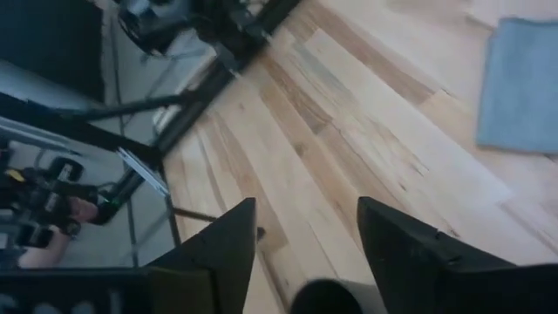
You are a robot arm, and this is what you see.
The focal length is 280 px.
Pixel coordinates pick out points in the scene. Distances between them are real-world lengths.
Input: Pixel (95, 42) and pixel (249, 113): distance? Don't use digits.
Output: four hundred fifty-six centimetres
Input: Between pixel (131, 143) and pixel (249, 113), which is nearer the lens?
Output: pixel (249, 113)
Input: Range to pixel (217, 26)? Don't use digits.
Output: fifty-seven centimetres
